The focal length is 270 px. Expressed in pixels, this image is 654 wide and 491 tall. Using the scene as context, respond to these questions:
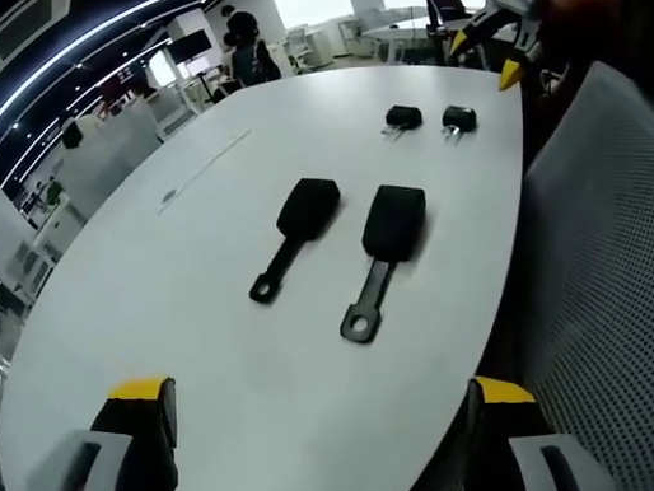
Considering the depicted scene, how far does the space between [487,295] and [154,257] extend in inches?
18.12

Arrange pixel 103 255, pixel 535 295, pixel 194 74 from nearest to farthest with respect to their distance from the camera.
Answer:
pixel 535 295 → pixel 103 255 → pixel 194 74

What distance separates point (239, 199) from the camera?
39.6 centimetres

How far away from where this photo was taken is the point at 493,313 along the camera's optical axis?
0.185m

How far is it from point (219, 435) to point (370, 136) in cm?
43.7

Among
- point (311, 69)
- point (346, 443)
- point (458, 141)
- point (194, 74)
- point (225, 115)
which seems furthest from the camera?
point (311, 69)

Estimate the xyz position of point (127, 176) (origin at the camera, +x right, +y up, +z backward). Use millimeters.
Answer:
(-816, 288, -859)

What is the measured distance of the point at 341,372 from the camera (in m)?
0.198

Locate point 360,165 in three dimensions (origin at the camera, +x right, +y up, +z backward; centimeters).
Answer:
(4.6, 10.9, -35.6)

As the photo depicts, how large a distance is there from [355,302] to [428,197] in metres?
0.145

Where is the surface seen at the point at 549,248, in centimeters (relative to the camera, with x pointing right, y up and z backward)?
(21.4, -0.3, -19.5)

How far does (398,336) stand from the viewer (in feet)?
0.663

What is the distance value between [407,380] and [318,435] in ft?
0.262

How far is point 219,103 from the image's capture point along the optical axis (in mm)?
957

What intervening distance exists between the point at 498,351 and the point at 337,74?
0.816 meters

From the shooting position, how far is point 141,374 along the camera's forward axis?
0.797 ft

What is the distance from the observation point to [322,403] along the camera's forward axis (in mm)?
185

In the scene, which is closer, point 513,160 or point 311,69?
point 513,160

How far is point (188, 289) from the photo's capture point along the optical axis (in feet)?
1.009

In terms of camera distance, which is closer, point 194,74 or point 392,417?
point 392,417

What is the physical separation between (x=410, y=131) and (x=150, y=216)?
53.0 centimetres

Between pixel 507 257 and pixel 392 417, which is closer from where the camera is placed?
pixel 392 417

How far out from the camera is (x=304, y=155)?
419mm
